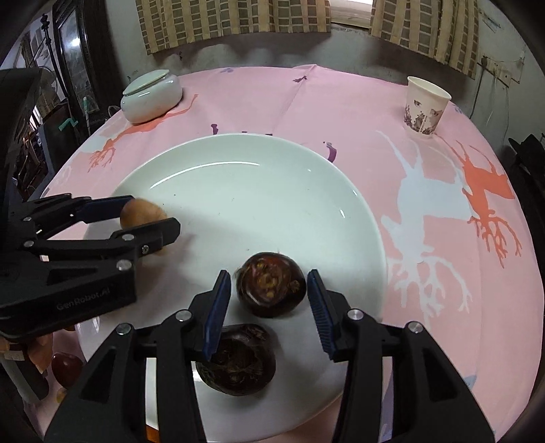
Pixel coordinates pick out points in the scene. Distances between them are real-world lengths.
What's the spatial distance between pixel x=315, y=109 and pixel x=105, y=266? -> 314 mm
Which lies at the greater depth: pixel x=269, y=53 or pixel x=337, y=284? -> pixel x=269, y=53
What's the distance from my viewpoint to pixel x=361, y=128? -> 247 mm
